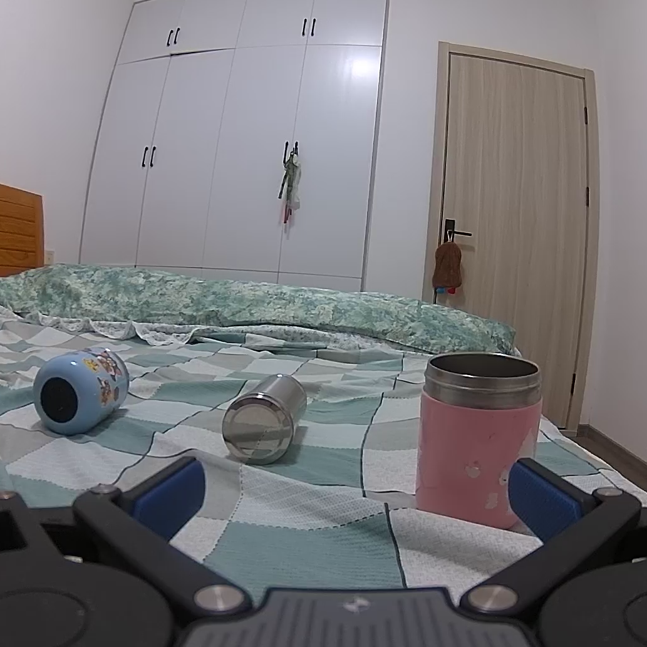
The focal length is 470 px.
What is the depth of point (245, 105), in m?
2.274
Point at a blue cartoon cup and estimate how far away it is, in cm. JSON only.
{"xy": [80, 386], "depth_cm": 39.1}
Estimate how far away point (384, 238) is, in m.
2.304
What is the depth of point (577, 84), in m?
2.133
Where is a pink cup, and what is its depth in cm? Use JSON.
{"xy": [480, 409], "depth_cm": 27.1}
